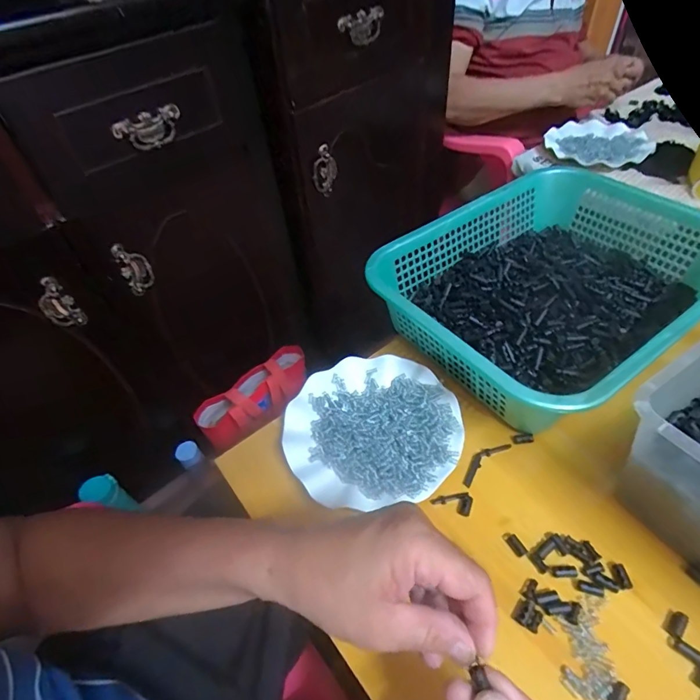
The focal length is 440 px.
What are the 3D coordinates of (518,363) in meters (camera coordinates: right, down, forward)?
(0.181, 0.014, 0.476)

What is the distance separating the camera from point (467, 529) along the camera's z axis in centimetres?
40.7

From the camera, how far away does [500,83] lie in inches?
34.52

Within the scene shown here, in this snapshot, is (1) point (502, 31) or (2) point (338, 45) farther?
(1) point (502, 31)

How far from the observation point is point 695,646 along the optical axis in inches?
12.93

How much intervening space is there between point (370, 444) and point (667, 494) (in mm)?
249

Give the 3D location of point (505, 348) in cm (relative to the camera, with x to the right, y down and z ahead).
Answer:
(17.1, -0.2, 48.6)

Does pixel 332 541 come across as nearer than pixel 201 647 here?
Yes

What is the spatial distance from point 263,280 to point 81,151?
15.14 inches

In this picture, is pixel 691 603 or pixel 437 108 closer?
pixel 691 603

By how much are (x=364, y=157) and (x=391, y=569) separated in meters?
0.70

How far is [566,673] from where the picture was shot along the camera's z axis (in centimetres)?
32.8

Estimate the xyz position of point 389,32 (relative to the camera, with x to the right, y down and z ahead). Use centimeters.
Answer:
(6.2, -49.7, 69.0)

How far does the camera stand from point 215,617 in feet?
1.39

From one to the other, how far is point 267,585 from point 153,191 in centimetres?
54.8

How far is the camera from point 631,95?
1014 millimetres

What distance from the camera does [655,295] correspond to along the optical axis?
562 millimetres

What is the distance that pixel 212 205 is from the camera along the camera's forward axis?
0.68 m

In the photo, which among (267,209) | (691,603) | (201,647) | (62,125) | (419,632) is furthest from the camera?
(267,209)

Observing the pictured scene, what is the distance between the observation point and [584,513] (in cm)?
40.6

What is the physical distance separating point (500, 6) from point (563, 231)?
1.828ft

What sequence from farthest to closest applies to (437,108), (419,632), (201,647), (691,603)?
(437,108), (201,647), (691,603), (419,632)

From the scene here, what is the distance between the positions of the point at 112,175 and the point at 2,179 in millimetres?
116
